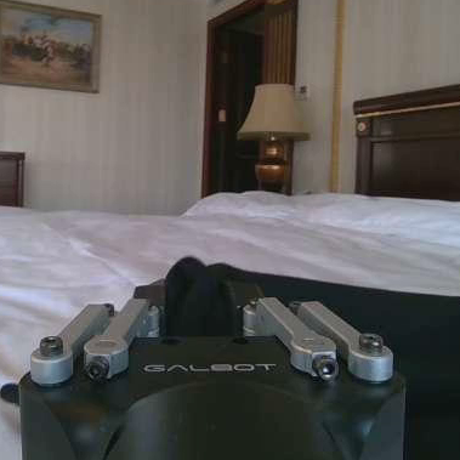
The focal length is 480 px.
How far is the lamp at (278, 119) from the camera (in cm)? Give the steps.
Physical size ≈ 59.5 cm
Edges: (257, 180), (291, 85)
Size in the image = √((291 − 257)² + (180 − 85)²) = 101 px
Distance = focal length × physical size / size in the image = 480 × 59.5 / 101 = 282.8 cm
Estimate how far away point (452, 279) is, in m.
0.739
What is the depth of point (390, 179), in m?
2.381
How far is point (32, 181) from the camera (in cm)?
353.7
